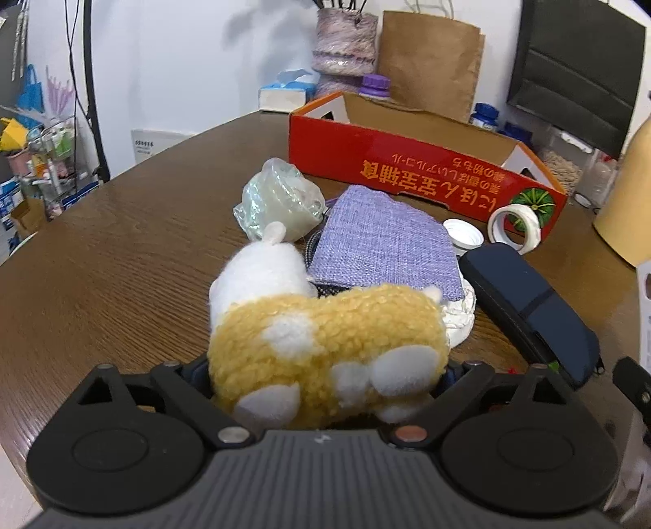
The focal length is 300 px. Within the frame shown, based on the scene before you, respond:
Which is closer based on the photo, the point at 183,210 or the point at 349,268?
the point at 349,268

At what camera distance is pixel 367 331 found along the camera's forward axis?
0.328 feet

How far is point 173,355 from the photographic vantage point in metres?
0.159

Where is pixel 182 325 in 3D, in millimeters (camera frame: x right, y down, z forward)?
(-90, 34, 176)

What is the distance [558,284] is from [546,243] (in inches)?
3.14

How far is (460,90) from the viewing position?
475 mm

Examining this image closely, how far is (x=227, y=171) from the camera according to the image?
341 millimetres

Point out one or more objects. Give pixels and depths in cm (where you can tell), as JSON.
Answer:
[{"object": "tape roll", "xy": [517, 224]}, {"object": "dark blue case", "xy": [529, 309], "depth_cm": 17.7}, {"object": "purple cloth", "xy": [382, 243], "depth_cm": 20.8}, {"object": "red cardboard tray", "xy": [407, 171], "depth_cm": 30.2}, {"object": "crumpled plastic bag", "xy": [276, 200], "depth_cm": 20.8}]

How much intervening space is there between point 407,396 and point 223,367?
0.216 feet

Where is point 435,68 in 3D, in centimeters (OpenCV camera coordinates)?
(21.7, -39.5, 46.6)

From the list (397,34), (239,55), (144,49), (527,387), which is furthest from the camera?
(144,49)

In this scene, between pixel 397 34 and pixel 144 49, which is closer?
pixel 397 34

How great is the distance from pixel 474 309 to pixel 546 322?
0.058m

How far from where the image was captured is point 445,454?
5.0 cm

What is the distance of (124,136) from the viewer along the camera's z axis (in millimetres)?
1012

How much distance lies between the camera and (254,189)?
216 millimetres

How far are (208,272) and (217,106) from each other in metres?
0.803

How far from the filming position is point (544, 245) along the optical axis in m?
0.297
